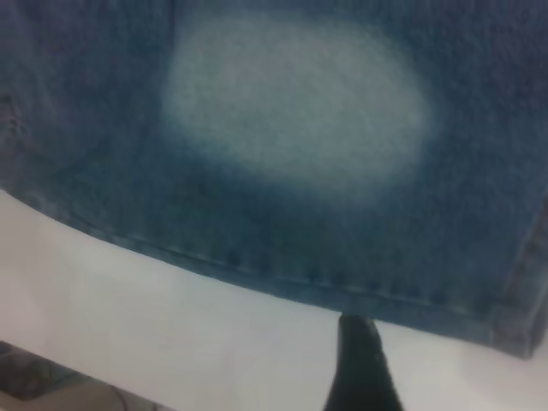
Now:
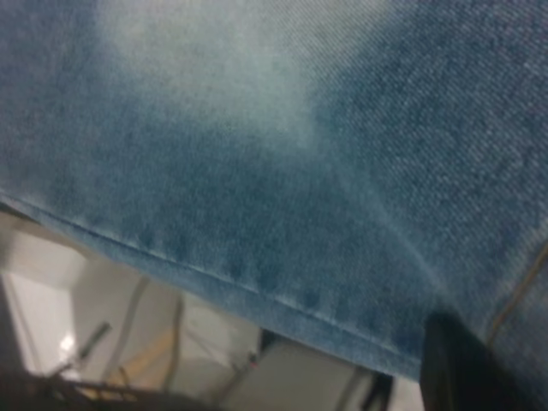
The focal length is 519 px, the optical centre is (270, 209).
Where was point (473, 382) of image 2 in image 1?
on the gripper
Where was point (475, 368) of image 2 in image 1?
on the gripper
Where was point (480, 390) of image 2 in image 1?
on the gripper
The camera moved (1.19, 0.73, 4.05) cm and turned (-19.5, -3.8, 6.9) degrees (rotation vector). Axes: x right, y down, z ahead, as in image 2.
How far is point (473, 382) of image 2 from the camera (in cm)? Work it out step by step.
Match in image 1: it moves with the camera, so can't triangulate
Estimated depth ≈ 9.3 cm
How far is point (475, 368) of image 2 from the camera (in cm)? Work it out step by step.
Match in image 1: it moves with the camera, so can't triangulate
Estimated depth ≈ 9.7 cm
